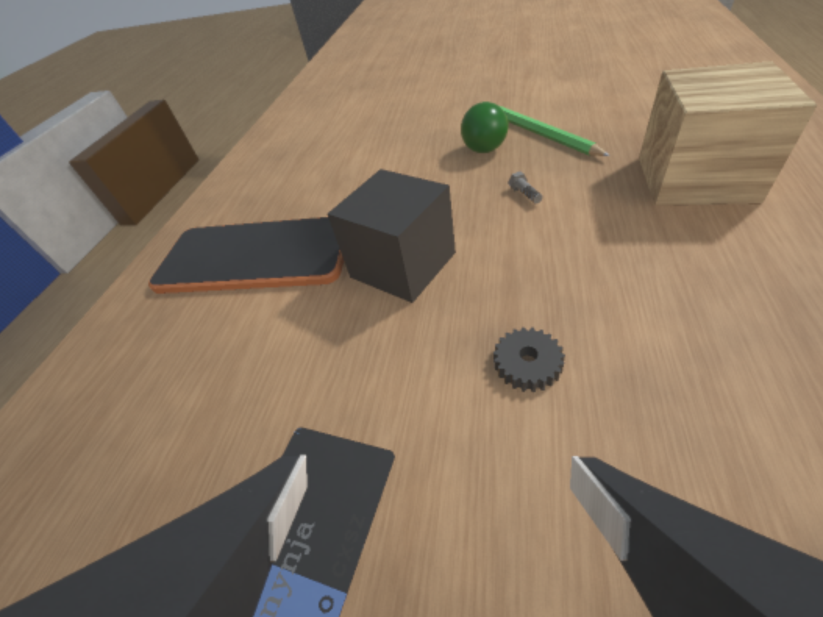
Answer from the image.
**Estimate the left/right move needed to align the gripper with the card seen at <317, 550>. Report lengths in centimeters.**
4.5 cm to the left

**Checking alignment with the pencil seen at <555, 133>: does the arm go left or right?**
right

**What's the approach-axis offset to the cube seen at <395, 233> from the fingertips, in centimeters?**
11.9 cm

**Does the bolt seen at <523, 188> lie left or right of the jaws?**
right

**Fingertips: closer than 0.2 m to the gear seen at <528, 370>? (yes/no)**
yes

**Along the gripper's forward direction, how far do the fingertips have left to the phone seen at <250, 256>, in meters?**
0.199 m

